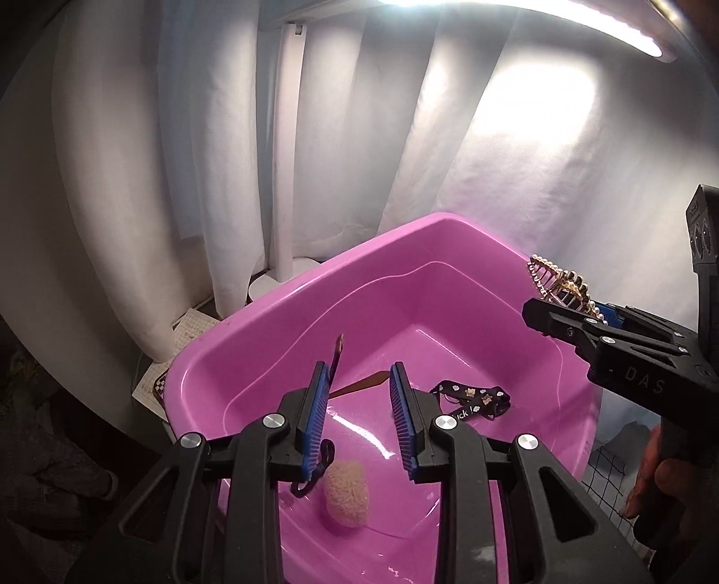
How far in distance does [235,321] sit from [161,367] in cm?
26.2

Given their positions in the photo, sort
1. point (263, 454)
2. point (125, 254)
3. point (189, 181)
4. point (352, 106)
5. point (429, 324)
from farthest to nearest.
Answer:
point (429, 324), point (352, 106), point (189, 181), point (125, 254), point (263, 454)

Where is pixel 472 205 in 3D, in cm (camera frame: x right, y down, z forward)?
(13.6, -11.5, 29.9)

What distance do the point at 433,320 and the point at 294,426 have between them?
1.156 feet

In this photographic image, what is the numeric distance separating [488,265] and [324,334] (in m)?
0.214

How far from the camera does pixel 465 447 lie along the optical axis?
0.065 m

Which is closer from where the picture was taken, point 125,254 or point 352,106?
point 125,254

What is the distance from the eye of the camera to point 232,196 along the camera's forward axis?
25.8cm

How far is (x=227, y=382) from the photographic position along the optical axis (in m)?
0.178

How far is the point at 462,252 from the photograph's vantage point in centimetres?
33.0

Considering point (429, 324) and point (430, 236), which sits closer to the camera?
point (430, 236)

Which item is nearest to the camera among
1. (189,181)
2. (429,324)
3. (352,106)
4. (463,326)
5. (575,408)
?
(575,408)

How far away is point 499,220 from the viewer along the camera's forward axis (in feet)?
0.940

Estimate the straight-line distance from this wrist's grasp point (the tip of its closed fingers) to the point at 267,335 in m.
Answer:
0.091

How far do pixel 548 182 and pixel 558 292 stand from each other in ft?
0.461

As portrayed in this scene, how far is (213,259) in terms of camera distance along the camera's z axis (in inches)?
11.87

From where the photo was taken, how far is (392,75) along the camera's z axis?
11.13 inches

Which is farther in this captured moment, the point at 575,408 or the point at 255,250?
the point at 255,250

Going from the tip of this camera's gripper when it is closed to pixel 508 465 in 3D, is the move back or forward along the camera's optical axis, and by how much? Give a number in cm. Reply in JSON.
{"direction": "back", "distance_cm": 7.0}

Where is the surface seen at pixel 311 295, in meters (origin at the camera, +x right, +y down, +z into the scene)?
(-0.037, -0.004, 0.209)

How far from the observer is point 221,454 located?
0.065 metres

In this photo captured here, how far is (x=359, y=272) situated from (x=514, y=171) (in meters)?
0.200

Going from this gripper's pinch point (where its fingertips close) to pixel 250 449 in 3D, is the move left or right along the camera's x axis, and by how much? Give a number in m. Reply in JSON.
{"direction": "left", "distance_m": 0.029}

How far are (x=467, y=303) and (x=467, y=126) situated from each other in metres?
0.231

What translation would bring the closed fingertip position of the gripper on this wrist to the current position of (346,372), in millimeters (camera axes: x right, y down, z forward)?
(-17, 57, 212)

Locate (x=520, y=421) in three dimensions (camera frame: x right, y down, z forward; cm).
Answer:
(19.2, 14.5, 26.6)

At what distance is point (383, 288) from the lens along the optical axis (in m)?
0.299
